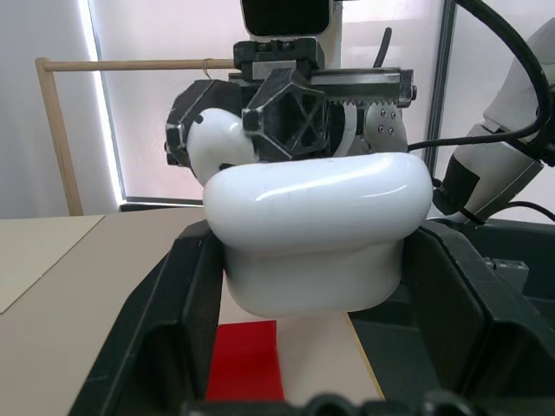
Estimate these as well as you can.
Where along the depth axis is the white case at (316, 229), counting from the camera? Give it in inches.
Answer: 3.0 inches, roughly.
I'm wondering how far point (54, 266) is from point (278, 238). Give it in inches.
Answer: About 20.6 inches apart.
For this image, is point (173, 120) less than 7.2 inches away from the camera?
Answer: yes
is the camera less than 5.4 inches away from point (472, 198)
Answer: no
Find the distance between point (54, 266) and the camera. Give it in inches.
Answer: 19.0 inches or so.
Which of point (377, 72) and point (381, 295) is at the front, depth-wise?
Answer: Looks like point (381, 295).
